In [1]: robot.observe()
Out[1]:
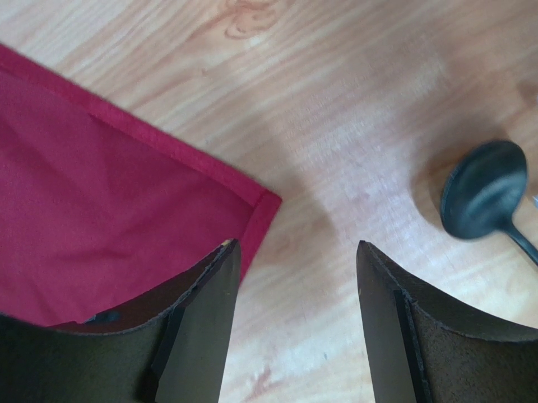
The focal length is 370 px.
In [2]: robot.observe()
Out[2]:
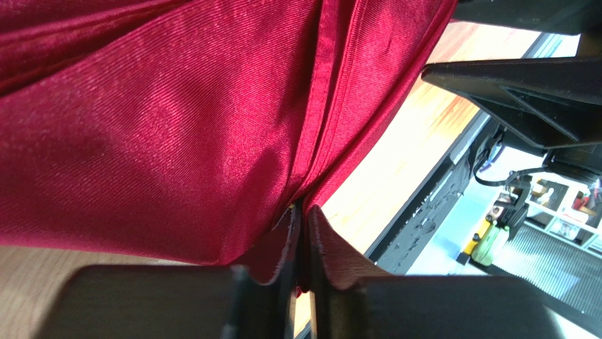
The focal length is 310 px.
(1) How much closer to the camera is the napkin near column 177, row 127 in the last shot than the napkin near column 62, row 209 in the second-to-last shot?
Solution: 78mm
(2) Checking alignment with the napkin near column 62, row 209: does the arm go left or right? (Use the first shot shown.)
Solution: left
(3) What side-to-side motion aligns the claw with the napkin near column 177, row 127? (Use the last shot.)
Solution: 38mm left
